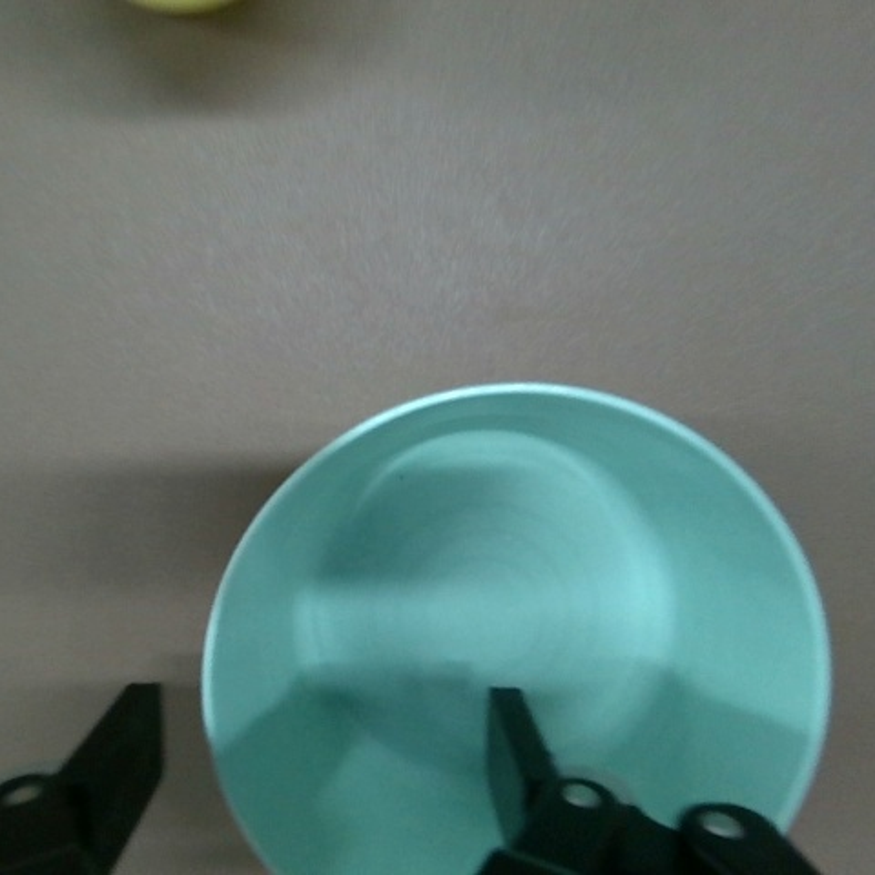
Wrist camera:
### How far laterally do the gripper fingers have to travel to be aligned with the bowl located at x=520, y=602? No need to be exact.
Right 5 cm

